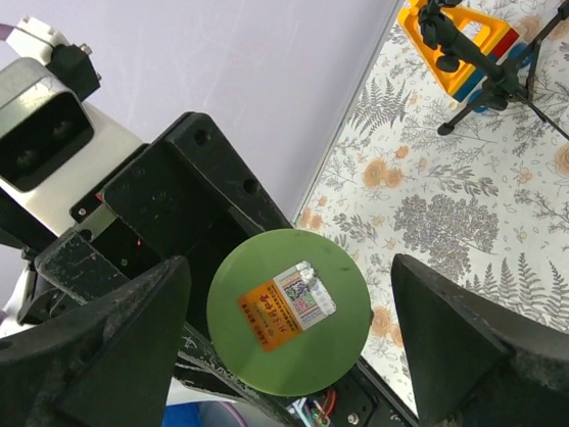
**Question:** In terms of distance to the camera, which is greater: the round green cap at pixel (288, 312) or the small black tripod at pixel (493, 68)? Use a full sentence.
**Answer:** When the round green cap at pixel (288, 312) and the small black tripod at pixel (493, 68) are compared by camera distance, the farther is the small black tripod.

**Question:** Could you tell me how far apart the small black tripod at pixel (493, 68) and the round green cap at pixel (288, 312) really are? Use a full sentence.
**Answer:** In the real scene, the small black tripod at pixel (493, 68) and the round green cap at pixel (288, 312) are separated by 41.7 centimeters, point to point.

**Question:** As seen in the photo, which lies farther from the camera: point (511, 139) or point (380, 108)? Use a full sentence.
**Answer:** Of the two, point (511, 139) and point (380, 108), the farther is point (380, 108).

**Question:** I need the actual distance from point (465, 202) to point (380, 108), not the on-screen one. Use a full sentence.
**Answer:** The direct distance between point (465, 202) and point (380, 108) works out to 23.4 centimeters.

